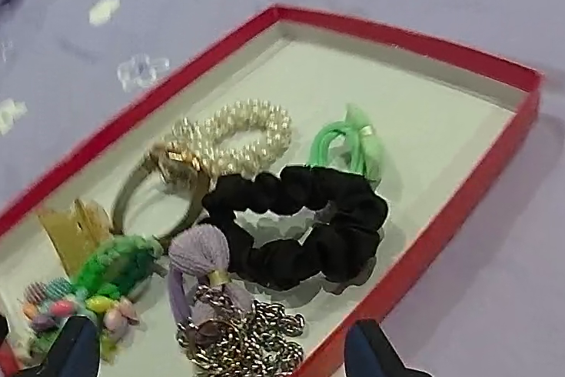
Depth-wise, the shallow red-rimmed tray or the black scrunchie: which comes first? Reply in plain English.
The black scrunchie is nearer.
Could a parallel gripper set to 2 inches close around the black scrunchie? Yes or no?
no
Please estimate how far the shallow red-rimmed tray @ (x=453, y=113) lies from the black scrunchie @ (x=337, y=248). In inches, please. Roughly is fine. Reply in plain English.
My estimate is 5 inches.
